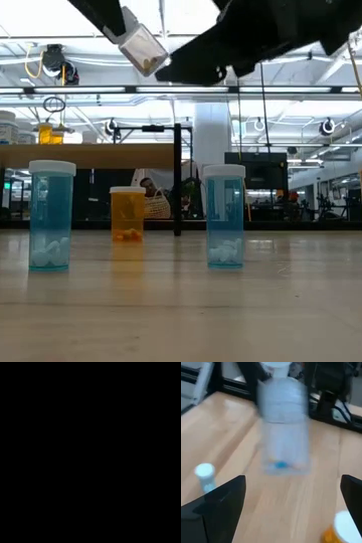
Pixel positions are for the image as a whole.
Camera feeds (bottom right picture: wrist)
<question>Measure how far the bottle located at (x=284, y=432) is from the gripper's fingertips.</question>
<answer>Roughly 0.03 metres.</answer>
